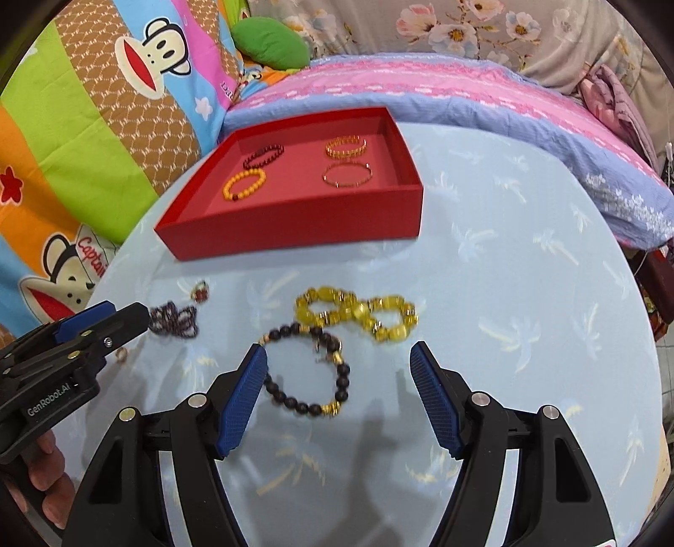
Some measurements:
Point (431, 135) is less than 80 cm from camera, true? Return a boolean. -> True
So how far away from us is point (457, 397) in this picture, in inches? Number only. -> 2.9
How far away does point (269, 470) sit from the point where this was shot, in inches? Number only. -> 4.8
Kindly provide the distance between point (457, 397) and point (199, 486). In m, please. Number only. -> 0.080
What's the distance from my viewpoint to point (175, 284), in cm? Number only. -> 22.2
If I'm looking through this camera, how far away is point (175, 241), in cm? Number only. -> 21.1
